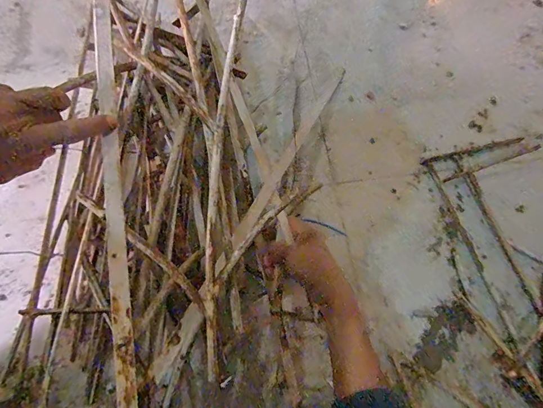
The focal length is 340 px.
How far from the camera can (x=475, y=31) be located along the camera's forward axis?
0.738 meters

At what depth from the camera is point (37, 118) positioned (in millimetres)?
320

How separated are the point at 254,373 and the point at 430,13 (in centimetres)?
80.4

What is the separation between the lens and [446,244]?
0.561 meters

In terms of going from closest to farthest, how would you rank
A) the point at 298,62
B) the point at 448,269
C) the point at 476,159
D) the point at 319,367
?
the point at 319,367, the point at 448,269, the point at 476,159, the point at 298,62

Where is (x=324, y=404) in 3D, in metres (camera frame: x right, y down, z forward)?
(0.072, 0.273, 0.466)

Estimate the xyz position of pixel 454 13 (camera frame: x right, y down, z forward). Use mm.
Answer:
(404, -418, 753)

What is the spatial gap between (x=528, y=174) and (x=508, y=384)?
35.7 centimetres

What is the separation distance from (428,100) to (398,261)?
1.090 ft

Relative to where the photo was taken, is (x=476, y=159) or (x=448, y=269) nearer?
(x=448, y=269)

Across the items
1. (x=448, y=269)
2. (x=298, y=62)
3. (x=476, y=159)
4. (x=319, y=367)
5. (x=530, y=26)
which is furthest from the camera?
(x=530, y=26)

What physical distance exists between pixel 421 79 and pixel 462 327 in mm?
464

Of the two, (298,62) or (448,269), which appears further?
(298,62)

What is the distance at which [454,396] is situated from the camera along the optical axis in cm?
47.6

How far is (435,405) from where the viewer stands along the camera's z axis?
0.471 meters

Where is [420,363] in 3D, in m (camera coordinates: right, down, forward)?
(0.214, 0.228, 0.492)

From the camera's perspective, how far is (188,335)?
34.6cm

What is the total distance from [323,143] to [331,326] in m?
0.316

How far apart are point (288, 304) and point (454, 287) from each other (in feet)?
0.848

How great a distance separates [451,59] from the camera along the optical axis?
0.703 metres

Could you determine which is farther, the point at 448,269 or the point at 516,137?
the point at 516,137

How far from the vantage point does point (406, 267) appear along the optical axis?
1.780 ft

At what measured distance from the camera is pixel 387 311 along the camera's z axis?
0.515 m
